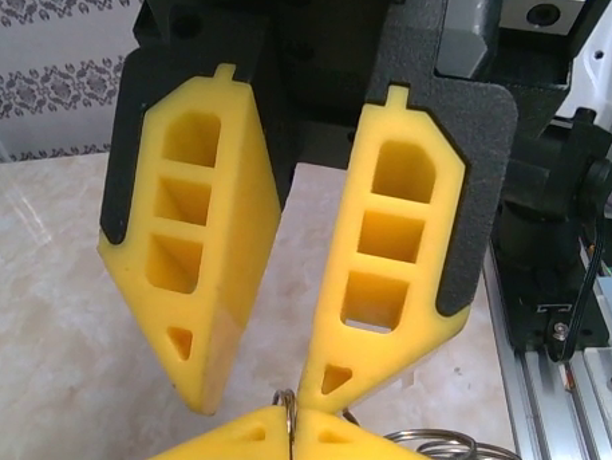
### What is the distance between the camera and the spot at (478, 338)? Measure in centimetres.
Roughly 42.6 cm.

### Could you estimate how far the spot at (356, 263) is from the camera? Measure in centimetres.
Roughly 9.3 cm.

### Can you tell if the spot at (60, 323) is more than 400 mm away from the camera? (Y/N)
Y.

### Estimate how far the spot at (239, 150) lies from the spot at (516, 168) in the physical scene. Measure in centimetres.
Roughly 32.1 cm.

